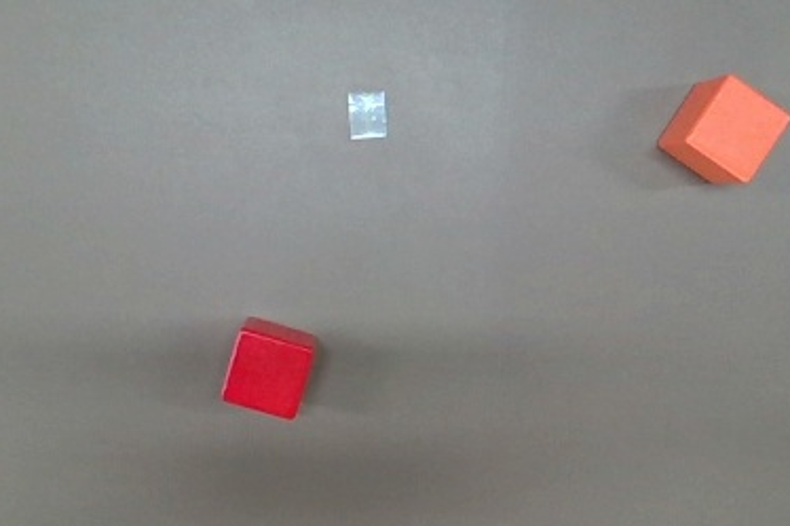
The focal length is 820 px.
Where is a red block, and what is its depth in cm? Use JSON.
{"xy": [273, 355], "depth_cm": 51.5}
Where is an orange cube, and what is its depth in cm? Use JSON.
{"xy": [723, 129], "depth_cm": 50.5}
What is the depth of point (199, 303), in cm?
56.4
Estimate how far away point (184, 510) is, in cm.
58.6
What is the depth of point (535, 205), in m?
0.558
